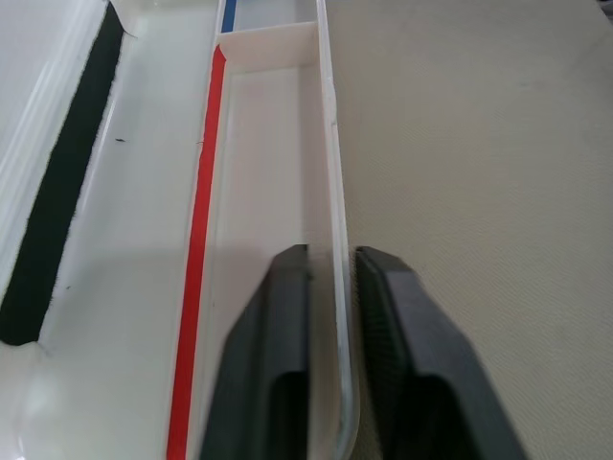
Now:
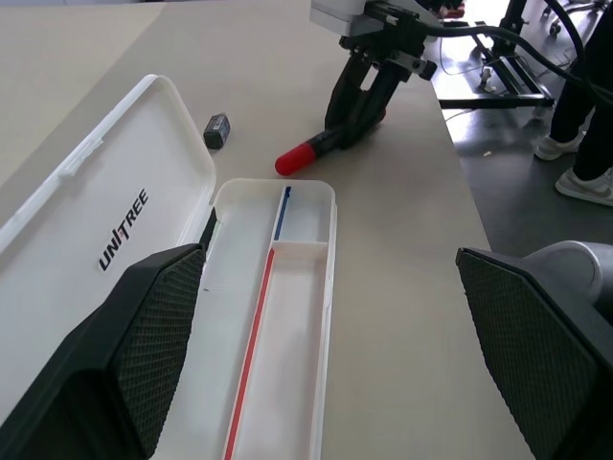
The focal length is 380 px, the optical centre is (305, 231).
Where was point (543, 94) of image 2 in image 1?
out of view
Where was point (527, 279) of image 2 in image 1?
on the gripper
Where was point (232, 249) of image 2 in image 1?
[157, 73]
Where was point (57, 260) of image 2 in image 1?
out of view
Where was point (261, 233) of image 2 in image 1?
[201, 41]
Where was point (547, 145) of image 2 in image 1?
out of view
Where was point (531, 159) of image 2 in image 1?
out of view
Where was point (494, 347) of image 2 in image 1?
on the gripper
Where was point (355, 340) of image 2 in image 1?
[390, 175]
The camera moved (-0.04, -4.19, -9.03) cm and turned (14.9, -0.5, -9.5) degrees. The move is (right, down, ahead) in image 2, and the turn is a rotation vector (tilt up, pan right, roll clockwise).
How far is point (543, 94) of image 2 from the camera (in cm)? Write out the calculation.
Same point in image 1: out of view, so can't triangulate
Estimated depth ≈ 130.5 cm
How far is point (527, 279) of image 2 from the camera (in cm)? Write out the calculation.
Same point in image 1: it moves with the camera, so can't triangulate
Estimated depth ≈ 7.4 cm
